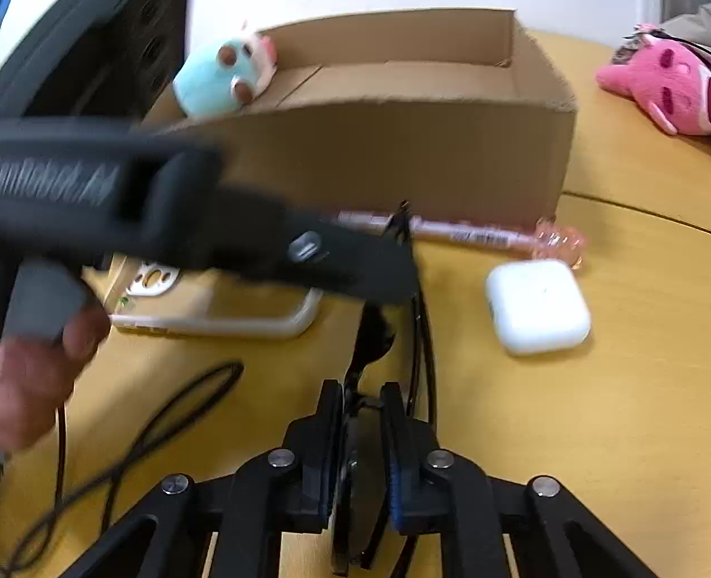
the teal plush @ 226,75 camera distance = 0.300 metres
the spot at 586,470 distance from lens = 0.098 metres
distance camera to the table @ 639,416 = 0.104 metres
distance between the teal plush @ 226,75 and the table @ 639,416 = 0.431 metres
